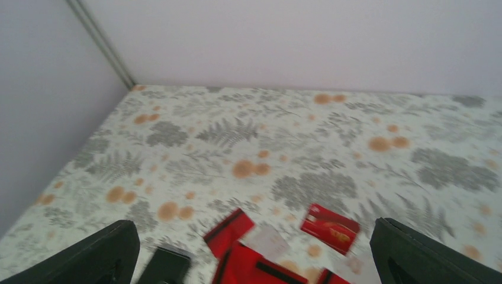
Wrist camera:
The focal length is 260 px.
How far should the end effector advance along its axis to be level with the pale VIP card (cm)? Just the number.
24.8
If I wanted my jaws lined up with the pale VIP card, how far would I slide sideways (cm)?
1.2 right
